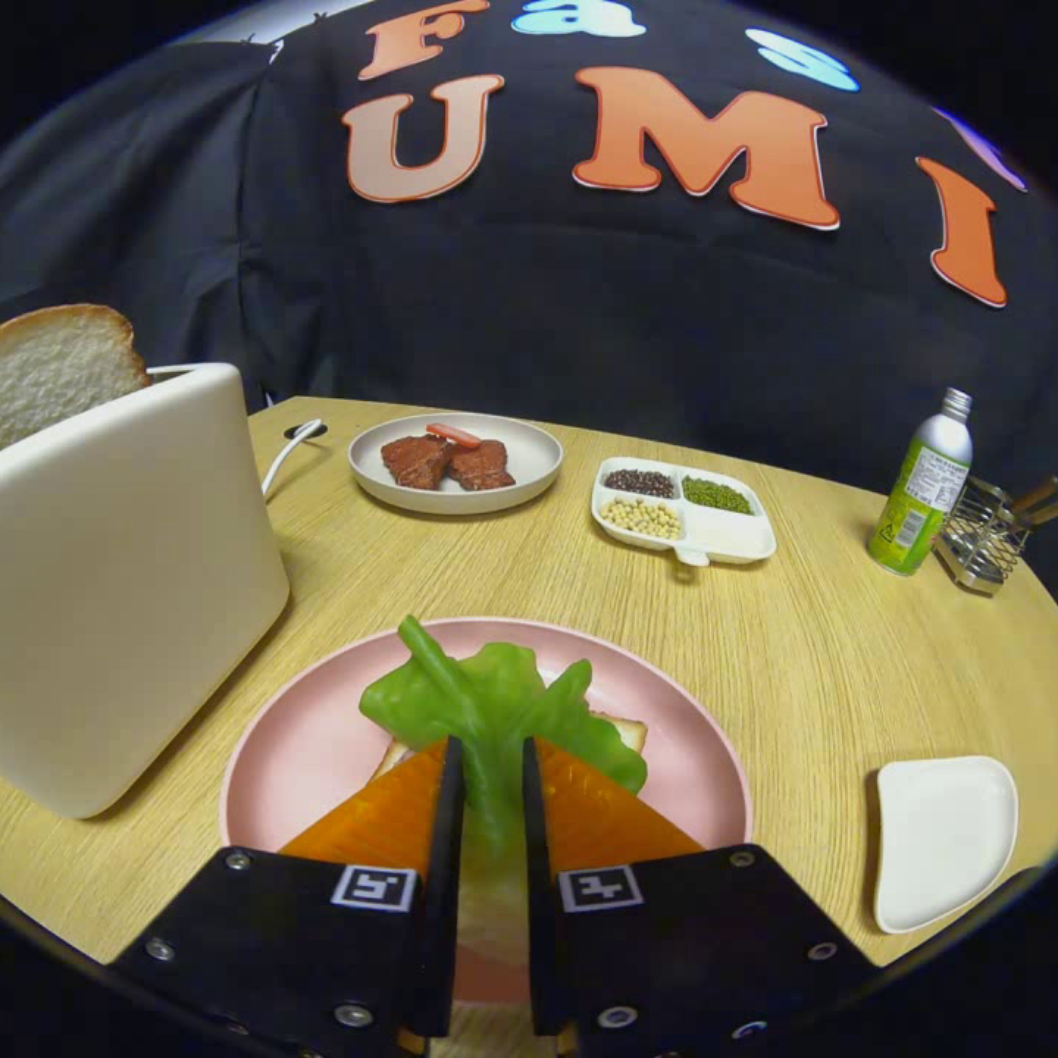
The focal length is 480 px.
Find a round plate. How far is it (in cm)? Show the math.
Pixel: (534, 453)
Edges: (350, 462), (560, 462)
Apparent size = 560 - 350 = 210 px
Actual size ≈ 21.4 cm
Depth = focal length * actual size / apparent size = 480 * 21.4 / 210 = 48.9 cm
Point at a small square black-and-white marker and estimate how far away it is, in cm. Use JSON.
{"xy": [376, 886], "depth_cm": 6.0}
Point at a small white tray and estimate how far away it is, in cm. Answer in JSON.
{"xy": [729, 538], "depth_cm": 38.3}
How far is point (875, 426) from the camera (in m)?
0.53
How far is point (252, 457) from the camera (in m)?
0.22
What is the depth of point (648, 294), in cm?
56.7
